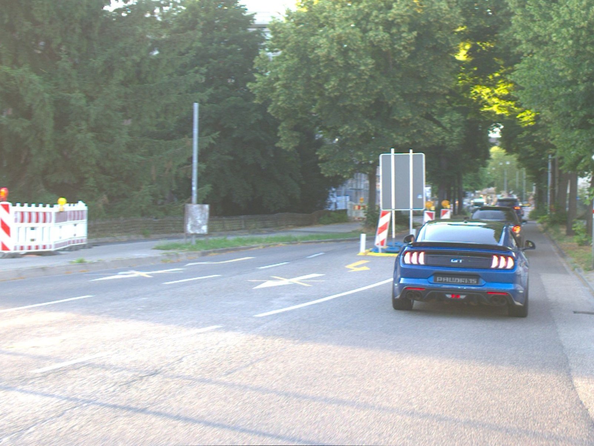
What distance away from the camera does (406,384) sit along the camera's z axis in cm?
1101

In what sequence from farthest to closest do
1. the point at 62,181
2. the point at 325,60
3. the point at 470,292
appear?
the point at 325,60 → the point at 62,181 → the point at 470,292

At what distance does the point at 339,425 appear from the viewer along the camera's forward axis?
8.89m

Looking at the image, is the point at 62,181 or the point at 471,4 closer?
the point at 62,181

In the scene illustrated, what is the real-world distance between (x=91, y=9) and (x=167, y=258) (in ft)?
47.7

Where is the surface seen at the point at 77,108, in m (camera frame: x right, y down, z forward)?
(-7.18, -3.73, 41.53)

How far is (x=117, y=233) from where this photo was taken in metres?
38.0

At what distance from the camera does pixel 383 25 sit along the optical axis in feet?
172

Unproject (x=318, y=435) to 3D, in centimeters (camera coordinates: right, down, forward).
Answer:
(14, 140, 845)

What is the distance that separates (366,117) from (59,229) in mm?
25769

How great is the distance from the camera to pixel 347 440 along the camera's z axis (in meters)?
8.40

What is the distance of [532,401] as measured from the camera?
1036 cm

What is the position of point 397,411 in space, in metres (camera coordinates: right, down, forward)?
(0.74, 1.39, 9.46)

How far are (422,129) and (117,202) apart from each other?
15419 mm

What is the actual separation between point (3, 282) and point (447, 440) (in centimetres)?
1441

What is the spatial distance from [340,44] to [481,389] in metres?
40.7

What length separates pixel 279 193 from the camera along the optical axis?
65592mm

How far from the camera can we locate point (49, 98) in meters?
38.8

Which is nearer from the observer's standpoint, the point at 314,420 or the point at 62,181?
the point at 314,420

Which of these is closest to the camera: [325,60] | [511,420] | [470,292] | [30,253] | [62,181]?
[511,420]

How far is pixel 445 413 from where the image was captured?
9591 mm

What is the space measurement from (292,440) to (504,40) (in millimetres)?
58225
